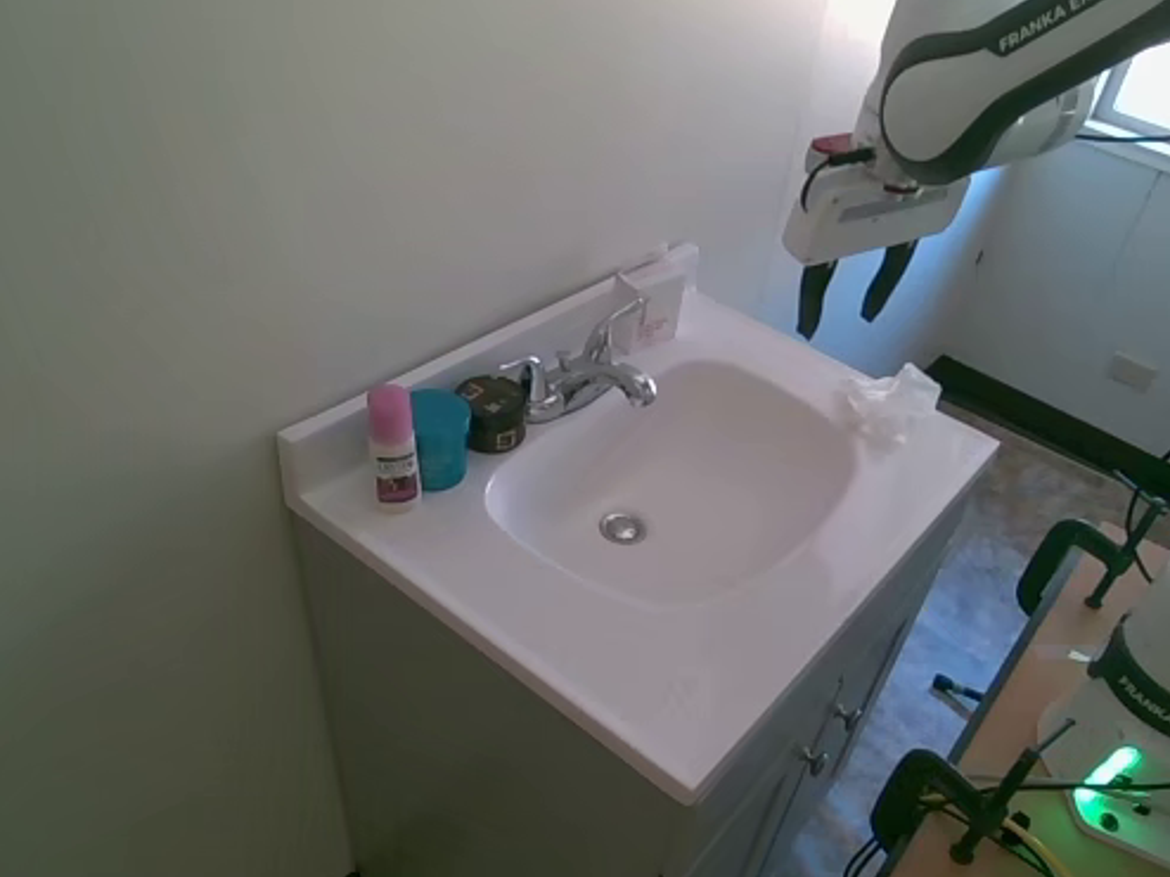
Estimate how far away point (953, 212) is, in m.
0.896
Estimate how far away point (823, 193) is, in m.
0.791
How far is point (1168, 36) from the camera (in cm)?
55.5
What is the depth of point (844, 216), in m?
0.819
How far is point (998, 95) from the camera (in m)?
0.616
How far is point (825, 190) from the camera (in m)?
0.790
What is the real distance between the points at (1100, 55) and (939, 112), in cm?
10.5
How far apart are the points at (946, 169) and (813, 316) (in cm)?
25.6
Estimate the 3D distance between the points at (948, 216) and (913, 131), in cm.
26.1
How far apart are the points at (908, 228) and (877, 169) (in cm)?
9.5
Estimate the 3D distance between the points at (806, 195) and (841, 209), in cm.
3.7
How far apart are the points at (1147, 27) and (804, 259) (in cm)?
32.7
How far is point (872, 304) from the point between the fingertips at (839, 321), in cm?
4.2
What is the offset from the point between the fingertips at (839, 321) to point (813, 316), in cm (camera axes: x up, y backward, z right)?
-0.6, 4.6, -3.4
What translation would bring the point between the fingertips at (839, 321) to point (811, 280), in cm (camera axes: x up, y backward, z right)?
2.3, 6.9, -4.0
